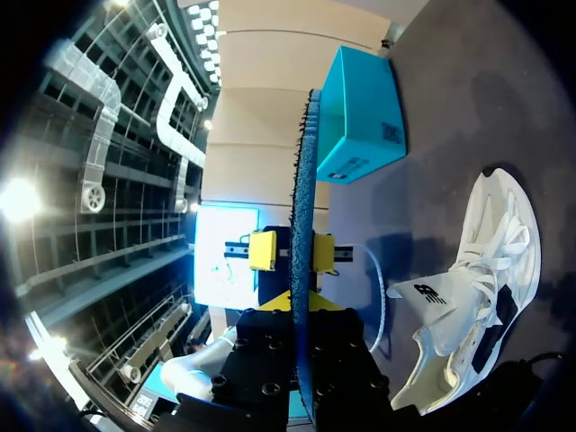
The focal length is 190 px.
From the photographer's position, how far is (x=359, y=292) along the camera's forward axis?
51.1cm

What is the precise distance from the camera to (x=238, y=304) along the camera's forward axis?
1720 mm

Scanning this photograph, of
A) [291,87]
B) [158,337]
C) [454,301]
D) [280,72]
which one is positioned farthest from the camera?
[158,337]

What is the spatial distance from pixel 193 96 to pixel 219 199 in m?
4.936

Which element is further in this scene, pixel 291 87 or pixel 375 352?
pixel 291 87

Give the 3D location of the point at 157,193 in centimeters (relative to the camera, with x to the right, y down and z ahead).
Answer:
(-462.6, -89.3, 482.7)

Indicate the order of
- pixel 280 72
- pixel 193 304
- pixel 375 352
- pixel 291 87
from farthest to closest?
pixel 193 304, pixel 291 87, pixel 280 72, pixel 375 352

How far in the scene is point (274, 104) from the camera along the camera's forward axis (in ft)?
6.213

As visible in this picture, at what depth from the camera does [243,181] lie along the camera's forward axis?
1.920 m

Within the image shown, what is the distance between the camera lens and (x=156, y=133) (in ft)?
10.874

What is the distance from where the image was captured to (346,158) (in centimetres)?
41.3

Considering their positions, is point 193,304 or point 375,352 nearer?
point 375,352

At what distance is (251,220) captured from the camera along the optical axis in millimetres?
1797

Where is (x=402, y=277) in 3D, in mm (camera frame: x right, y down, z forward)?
(205, 113, 329)

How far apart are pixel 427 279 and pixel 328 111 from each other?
72.3cm

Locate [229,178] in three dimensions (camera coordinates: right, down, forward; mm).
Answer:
(-769, -460, 1899)

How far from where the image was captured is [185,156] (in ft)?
15.949

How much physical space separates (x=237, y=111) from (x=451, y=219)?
2.279m

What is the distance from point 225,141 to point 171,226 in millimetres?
5563

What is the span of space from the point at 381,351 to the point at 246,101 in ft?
8.002

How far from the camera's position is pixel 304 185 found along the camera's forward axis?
0.073 m

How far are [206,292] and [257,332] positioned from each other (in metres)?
1.983

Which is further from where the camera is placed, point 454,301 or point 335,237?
point 335,237
